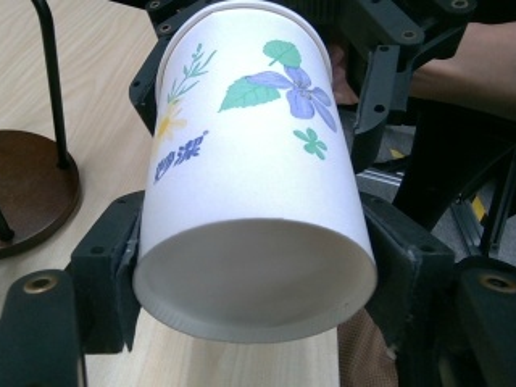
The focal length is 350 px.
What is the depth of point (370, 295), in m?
0.072
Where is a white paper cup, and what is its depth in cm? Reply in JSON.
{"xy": [257, 270], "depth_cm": 6.7}
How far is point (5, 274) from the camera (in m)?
0.200
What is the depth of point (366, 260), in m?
0.064
